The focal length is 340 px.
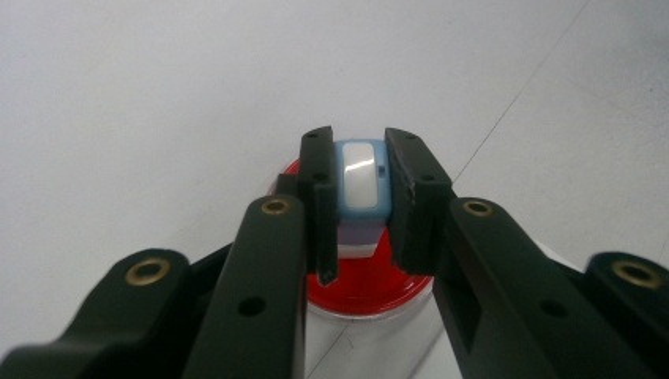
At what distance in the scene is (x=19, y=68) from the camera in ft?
0.611

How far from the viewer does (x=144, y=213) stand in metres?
0.153

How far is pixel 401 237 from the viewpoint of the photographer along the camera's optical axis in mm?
92

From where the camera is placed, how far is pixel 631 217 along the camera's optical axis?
16.0 cm

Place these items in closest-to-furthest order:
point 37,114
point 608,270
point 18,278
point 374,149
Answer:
point 608,270, point 374,149, point 18,278, point 37,114

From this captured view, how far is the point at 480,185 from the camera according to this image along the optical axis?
0.538 ft

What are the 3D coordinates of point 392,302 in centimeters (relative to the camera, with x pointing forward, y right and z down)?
(12.8, 2.2, 4.2)

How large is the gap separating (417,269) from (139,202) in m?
0.128

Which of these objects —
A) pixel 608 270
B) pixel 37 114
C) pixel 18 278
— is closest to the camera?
pixel 608 270

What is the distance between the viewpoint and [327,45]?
0.659 ft

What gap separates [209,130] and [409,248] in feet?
0.411

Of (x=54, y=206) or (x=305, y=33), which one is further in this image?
(x=305, y=33)

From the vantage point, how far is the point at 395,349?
5.19 inches

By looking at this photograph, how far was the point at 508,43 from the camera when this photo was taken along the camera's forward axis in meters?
0.207

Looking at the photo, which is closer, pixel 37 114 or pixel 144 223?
pixel 144 223

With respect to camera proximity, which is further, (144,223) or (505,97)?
(505,97)

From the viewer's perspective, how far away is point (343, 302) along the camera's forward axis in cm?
12.7

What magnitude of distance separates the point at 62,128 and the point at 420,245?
0.606 ft

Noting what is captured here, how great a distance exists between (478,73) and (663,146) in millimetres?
101

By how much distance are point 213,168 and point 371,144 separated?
0.090 meters

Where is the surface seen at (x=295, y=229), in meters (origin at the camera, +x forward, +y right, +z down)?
(0.072, -0.008, 0.009)

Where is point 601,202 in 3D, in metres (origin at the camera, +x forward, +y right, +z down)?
(0.162, 0.129, 0.007)

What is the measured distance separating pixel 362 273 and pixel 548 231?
91 millimetres
